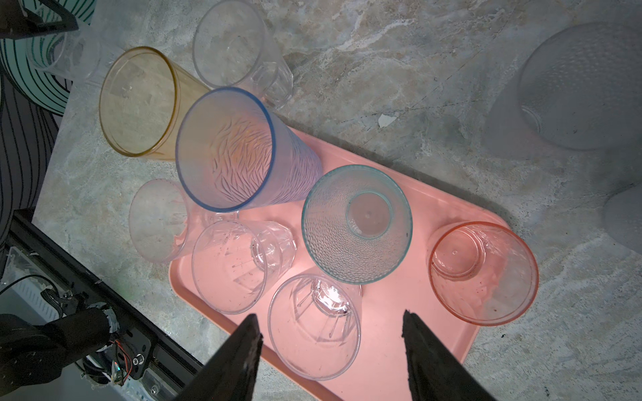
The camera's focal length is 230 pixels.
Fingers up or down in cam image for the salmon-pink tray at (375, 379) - down
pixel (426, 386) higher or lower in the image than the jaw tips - lower
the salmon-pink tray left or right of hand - right
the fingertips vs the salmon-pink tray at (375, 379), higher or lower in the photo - higher
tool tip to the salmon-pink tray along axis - 87 mm
